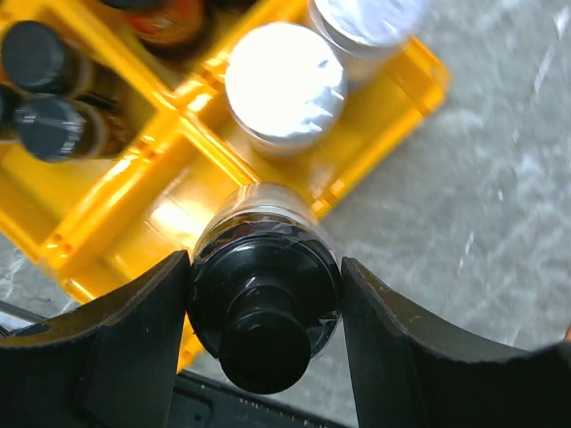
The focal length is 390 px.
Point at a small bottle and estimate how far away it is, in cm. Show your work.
Position in the image: (61, 130)
Endpoints: (71, 101), (71, 159)
Apparent span = 159 - 101 = 58 px
Real span: about 3.5 cm
Distance from the camera = focal length * real span / apparent span = 390 * 3.5 / 58 = 23.5 cm
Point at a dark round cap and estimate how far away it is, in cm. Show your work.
Position in the image: (39, 61)
Endpoints: (39, 23), (39, 92)
Apparent span = 92 - 23 = 69 px
Real span: about 4.0 cm
Distance from the camera = focal length * real span / apparent span = 390 * 4.0 / 69 = 22.6 cm
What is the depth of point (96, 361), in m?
0.072
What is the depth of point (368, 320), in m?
0.103
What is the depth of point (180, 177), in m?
0.341
